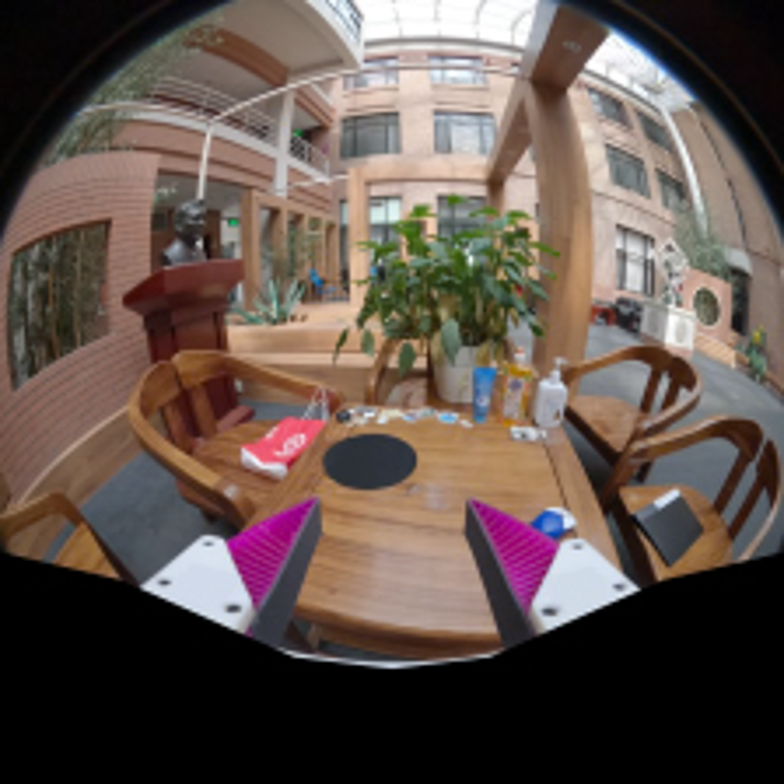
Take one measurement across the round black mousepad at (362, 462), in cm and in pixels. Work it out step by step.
Physical span ≈ 20.8 cm
Opposite edges: (323, 462), (414, 462)
Span in the image = 414 − 323 = 91 px
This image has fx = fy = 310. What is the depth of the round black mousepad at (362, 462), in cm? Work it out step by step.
Depth = focal length × physical span ÷ span in the image = 310 × 20.8 ÷ 91 = 70.9 cm
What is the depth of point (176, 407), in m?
0.92
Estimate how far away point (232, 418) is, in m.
1.78
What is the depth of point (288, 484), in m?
0.60
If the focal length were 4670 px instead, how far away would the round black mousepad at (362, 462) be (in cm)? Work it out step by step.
Depth = focal length × physical span ÷ span in the image = 4670 × 20.8 ÷ 91 = 1067.4 cm
